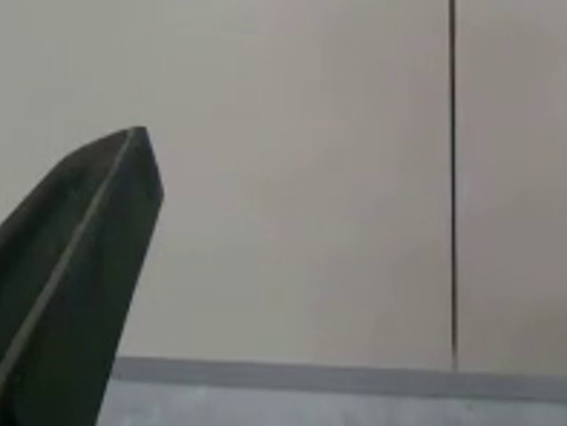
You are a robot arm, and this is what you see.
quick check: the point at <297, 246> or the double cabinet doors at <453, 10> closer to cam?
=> the double cabinet doors at <453, 10>
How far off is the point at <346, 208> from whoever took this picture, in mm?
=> roughly 578 mm
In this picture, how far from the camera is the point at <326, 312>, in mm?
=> roughly 645 mm
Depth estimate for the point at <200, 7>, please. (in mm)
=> roughly 494 mm
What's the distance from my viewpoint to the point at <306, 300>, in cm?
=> roughly 64.1 cm
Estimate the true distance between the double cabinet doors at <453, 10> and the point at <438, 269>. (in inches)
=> roughly 7.5 in
